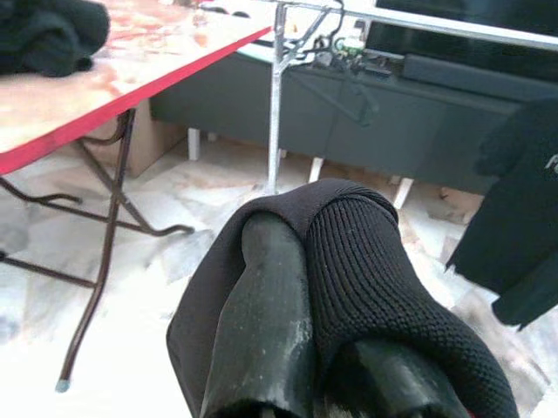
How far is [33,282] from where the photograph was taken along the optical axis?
3.165 ft

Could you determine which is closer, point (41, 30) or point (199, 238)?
point (41, 30)

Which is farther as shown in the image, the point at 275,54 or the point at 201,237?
the point at 201,237

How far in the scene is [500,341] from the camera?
1.03 m

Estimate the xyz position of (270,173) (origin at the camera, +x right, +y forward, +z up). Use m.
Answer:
(-0.024, 0.874, 0.090)

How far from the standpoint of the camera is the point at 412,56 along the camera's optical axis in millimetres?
1254

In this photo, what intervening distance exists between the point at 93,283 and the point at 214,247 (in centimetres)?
85.5

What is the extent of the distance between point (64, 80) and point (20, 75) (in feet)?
0.14

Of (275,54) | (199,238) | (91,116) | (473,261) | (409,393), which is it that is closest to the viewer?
(409,393)

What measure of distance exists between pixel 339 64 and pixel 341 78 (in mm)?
64

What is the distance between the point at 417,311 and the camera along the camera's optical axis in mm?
62

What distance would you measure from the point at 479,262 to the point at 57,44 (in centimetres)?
103.7

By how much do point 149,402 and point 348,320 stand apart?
87.4 cm

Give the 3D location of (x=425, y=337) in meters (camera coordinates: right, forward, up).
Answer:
(0.025, 0.061, -0.022)

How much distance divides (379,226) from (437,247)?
4.674ft

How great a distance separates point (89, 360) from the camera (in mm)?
826

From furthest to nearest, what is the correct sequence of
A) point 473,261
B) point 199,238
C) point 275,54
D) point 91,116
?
point 199,238 → point 473,261 → point 275,54 → point 91,116

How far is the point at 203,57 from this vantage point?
0.58 meters

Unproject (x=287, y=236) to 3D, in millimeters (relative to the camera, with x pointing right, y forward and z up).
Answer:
(2, 79, -6)

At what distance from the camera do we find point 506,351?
1009mm

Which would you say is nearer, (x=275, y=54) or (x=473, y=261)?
(x=275, y=54)

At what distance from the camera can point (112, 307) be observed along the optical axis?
0.94 metres

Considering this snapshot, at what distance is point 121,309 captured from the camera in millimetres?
943
